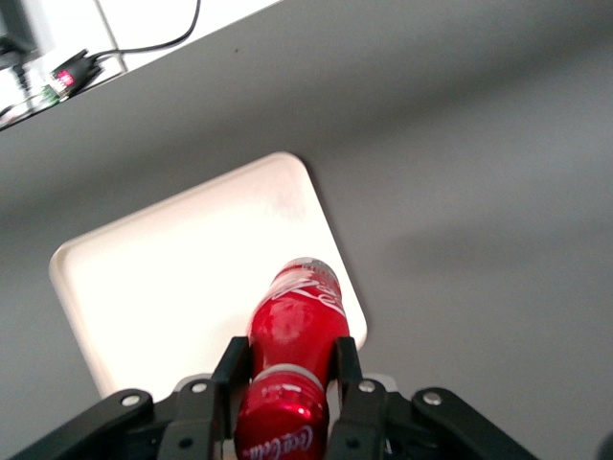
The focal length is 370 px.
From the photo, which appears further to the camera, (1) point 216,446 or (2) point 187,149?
(2) point 187,149

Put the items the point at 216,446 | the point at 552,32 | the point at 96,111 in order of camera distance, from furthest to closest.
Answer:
1. the point at 96,111
2. the point at 552,32
3. the point at 216,446

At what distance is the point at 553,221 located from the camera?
0.436 metres

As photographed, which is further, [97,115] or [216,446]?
[97,115]

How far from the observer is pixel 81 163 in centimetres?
47.3

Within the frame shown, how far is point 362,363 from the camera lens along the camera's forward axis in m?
0.468

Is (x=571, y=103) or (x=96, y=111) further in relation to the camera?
(x=96, y=111)

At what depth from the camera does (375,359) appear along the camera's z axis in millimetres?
466

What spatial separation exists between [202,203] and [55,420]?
1.216 feet

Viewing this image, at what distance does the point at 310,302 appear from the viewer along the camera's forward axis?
0.150 metres

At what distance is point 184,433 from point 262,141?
1.337 feet

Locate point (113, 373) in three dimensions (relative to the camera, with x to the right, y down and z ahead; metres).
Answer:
(-0.262, 0.189, 0.485)

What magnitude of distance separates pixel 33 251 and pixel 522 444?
2.234 ft

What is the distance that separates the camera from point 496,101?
43.1 cm

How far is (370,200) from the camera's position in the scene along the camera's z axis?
0.452 m

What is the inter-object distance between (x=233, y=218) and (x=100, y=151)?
0.638 ft

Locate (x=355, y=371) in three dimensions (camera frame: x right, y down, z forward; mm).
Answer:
(14, 45, 118)

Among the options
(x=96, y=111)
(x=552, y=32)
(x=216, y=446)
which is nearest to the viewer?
(x=216, y=446)

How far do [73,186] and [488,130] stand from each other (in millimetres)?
524

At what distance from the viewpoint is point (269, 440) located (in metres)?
0.098

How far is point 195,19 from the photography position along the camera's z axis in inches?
17.84

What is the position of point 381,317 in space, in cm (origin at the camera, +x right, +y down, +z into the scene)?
(8.9, 10.9, 46.2)

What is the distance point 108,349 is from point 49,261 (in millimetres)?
142
